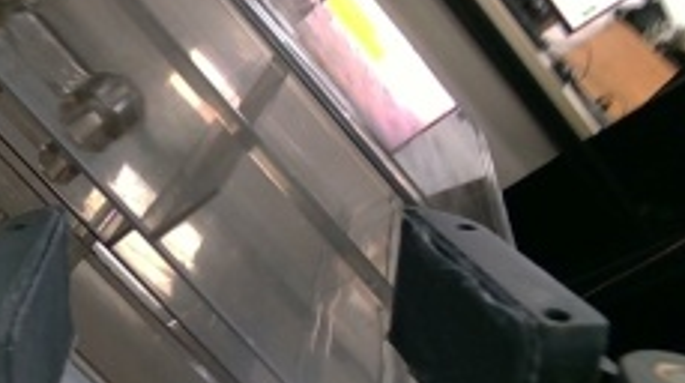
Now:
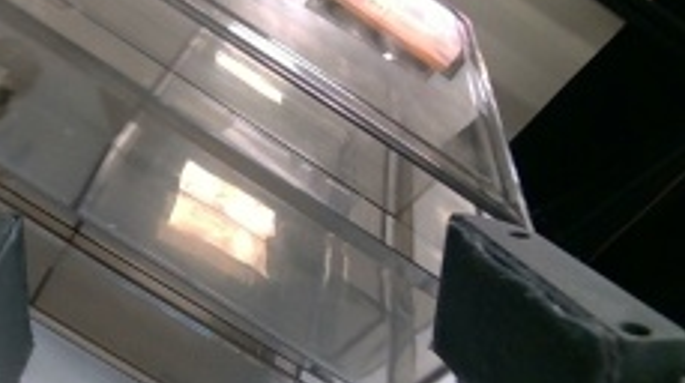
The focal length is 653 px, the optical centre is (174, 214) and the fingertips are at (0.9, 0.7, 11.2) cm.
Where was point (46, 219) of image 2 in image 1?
[75, 224]
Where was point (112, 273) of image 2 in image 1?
[123, 291]
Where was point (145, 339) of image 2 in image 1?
[133, 363]
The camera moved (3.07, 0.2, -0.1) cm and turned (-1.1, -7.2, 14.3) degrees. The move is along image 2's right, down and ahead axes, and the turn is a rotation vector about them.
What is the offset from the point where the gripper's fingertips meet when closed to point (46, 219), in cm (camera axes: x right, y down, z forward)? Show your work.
Match in image 1: (75, 224)
Lens distortion: small
Corrected for the turn = (75, 224) rotated by (1.1, 7.2, -14.3) degrees = (161, 225)
Parallax in x = 161 - 46 = 115 px
Pixels from centre = 161 - 174 = -13 px
Depth = (focal length × move right - pixels from centre × move ahead) / parallax = (653 × 3.07 - (-13) × (-0.1)) / 115 = (2004.71 - 1.3) / 115 = 2003.41 / 115 = 17.4 cm
Right of the camera = (x - centre x) × depth / focal length = (46 - 174) × 17.4 / 653 = -3.4 cm
Down from the camera = (y - centre y) × depth / focal length = (219 - 214) × 17.4 / 653 = 0.1 cm
Offset = (right, down, depth) - fingertips = (-3.4, 0.1, 17.4) - (0.9, 0.7, 11.2) = (-4.3, -0.6, 6.2) cm
Between the fingers? no
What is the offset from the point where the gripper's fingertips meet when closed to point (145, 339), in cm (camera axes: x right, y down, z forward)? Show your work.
Match in image 1: (133, 363)
Lens distortion: small
Corrected for the turn = (133, 363) rotated by (1.1, 7.2, -14.3) degrees = (251, 346)
Parallax in x = 251 - 145 = 106 px
Pixels from centre = 251 - 174 = 77 px
Depth = (focal length × move right - pixels from centre × move ahead) / parallax = (653 × 3.07 - 77 × (-0.1)) / 106 = (2004.71 - (-7.7)) / 106 = 2012.41 / 106 = 19.0 cm
Right of the camera = (x - centre x) × depth / focal length = (145 - 174) × 19.0 / 653 = -0.8 cm
Down from the camera = (y - centre y) × depth / focal length = (339 - 214) × 19.0 / 653 = 3.6 cm
Offset = (right, down, depth) - fingertips = (-0.8, 3.6, 19.0) - (0.9, 0.7, 11.2) = (-1.7, 2.9, 7.8) cm
Between the fingers? no
